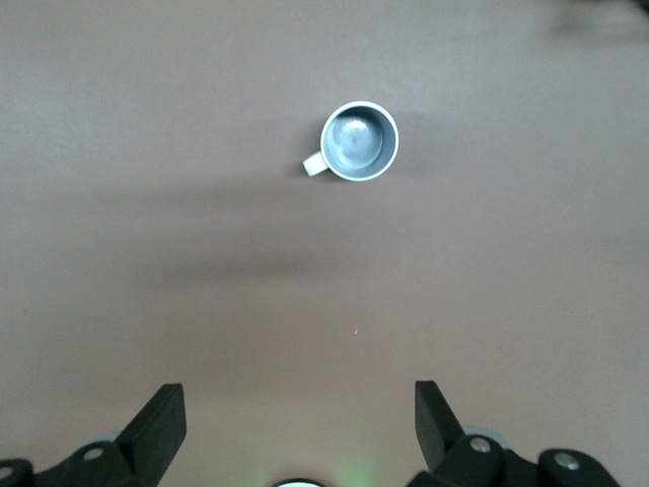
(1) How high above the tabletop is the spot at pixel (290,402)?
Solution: 0.000 meters
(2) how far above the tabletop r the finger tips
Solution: 0.388 meters
